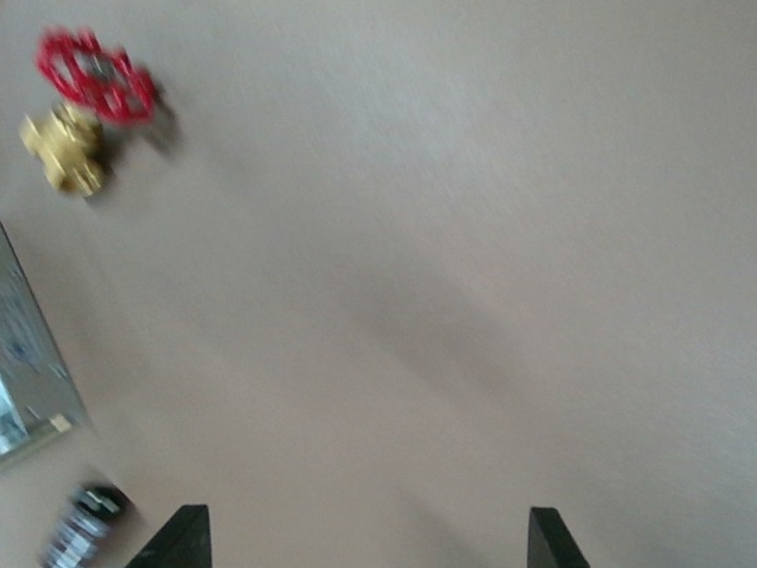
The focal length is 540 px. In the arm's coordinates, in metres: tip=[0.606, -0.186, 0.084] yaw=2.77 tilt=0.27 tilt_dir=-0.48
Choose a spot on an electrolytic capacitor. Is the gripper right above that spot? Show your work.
Electrolytic capacitor: at (84, 528)
Spot straight below the gripper: (432, 453)
Error right in the image ≈ -0.185 m
Error up in the image ≈ -0.048 m
Image right, in the arm's axes = (cos(yaw), sin(yaw)) = (cos(2.77), sin(2.77)) = (-0.932, 0.363)
Image up, in the arm's axes = (-sin(yaw), cos(yaw)) = (-0.363, -0.932)
Move = error right * image right + error up * image up = -0.185 * (-0.932, 0.363) + (-0.048) * (-0.363, -0.932) = (0.190, -0.022) m
New position = tip + move = (0.606, -0.186) + (0.190, -0.022) = (0.796, -0.208) m
Distance to move = sqrt(0.190^2 + (-0.022)^2) = 0.191 m
Lined up (within 0.02 m)? 0.191 >= 0.02, so no
